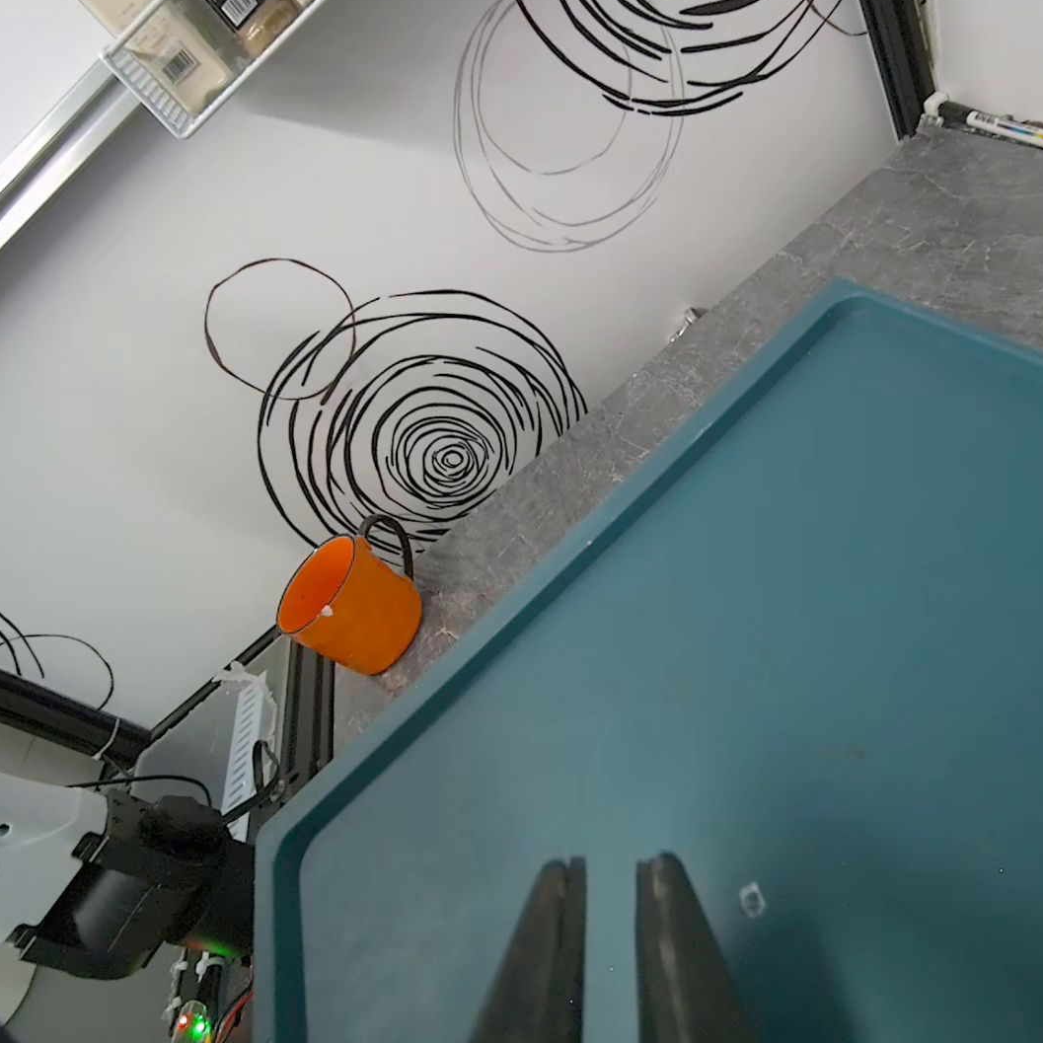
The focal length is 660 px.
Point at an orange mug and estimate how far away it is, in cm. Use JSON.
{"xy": [351, 605], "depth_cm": 52.7}
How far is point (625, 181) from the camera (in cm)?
58.8
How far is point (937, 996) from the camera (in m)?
0.087
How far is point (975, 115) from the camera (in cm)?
55.6
